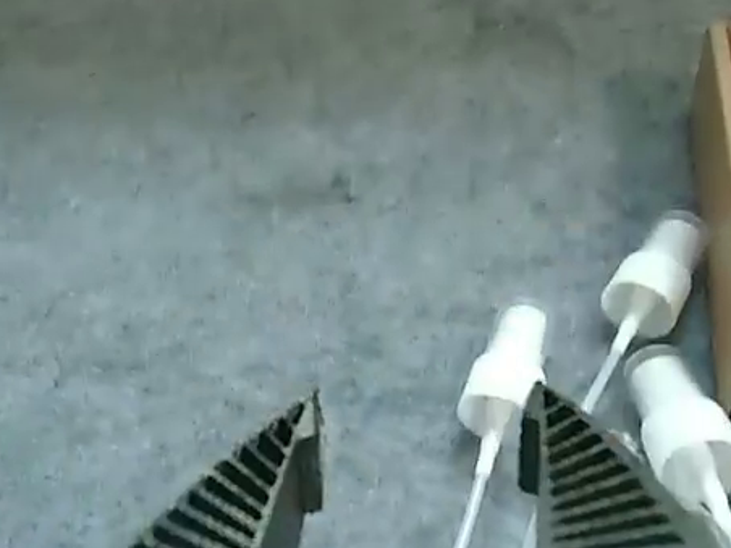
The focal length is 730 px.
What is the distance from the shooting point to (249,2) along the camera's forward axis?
398mm

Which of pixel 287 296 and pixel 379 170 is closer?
pixel 287 296

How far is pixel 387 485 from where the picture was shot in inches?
8.07

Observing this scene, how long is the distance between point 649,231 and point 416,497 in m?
0.129

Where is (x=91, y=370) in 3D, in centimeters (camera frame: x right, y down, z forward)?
(-9.2, 3.2, 24.3)

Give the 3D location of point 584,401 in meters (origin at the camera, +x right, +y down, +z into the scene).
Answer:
(0.065, 0.038, 0.215)

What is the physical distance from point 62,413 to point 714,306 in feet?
0.677

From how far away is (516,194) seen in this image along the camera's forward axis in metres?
0.278

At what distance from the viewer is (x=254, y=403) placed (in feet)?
0.747

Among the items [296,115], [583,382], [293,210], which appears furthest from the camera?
[296,115]

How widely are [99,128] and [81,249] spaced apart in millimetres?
78

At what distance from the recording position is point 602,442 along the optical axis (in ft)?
0.361

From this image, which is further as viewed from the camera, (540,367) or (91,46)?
(91,46)

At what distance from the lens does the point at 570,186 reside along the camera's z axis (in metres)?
0.278

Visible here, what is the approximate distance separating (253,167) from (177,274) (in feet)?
0.203

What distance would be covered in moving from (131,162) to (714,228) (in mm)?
229

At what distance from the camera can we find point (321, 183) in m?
0.293

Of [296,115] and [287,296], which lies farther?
[296,115]

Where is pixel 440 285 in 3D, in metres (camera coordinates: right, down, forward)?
(0.026, 0.004, 0.252)

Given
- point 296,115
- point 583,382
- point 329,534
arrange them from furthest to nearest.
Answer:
point 296,115 → point 583,382 → point 329,534

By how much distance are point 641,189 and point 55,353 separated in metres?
0.218

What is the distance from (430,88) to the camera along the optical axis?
0.329m

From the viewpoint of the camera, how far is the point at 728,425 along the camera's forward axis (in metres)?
0.184
